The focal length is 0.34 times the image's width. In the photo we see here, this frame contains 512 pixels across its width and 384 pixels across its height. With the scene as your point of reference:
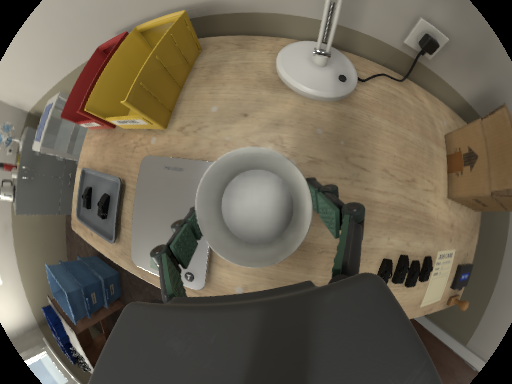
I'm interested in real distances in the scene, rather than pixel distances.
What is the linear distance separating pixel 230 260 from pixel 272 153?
0.110 metres

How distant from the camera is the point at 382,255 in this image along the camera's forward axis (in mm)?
242

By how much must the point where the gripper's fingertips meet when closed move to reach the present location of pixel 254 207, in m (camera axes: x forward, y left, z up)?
(0.041, -0.001, -0.004)

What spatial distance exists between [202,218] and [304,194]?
0.344 ft

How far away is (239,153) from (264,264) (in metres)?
0.111

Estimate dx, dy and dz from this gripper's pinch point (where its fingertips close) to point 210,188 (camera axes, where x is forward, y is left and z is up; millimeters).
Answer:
(13, 46, 19)

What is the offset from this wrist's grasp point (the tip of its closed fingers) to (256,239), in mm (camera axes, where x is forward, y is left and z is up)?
(38, -3, -43)

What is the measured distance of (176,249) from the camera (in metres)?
0.115

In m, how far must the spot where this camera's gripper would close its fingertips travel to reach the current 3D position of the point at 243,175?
0.059

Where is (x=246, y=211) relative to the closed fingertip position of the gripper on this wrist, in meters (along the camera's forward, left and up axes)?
(0.041, 0.009, -0.009)

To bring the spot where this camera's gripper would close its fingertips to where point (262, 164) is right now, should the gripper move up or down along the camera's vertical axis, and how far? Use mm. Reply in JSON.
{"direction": "up", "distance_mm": 46}

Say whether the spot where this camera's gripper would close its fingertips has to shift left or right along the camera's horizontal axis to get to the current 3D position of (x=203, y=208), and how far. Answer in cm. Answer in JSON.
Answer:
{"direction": "left", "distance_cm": 5.2}

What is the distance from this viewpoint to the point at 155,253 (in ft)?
0.343

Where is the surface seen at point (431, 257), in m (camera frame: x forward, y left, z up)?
(0.217, -0.383, -0.143)

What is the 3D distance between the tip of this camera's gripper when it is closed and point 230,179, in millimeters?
59

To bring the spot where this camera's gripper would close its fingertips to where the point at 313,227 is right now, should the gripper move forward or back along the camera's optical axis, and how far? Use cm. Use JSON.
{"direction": "forward", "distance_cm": 8.9}

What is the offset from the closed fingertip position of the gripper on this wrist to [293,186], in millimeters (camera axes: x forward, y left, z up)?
(19, -44, 21)

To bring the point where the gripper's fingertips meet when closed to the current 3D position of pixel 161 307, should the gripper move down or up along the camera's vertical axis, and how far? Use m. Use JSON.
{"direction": "down", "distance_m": 0.023}

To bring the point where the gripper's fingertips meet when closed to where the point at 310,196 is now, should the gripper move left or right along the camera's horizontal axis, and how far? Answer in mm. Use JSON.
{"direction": "right", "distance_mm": 52}

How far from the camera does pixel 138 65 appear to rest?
270 millimetres
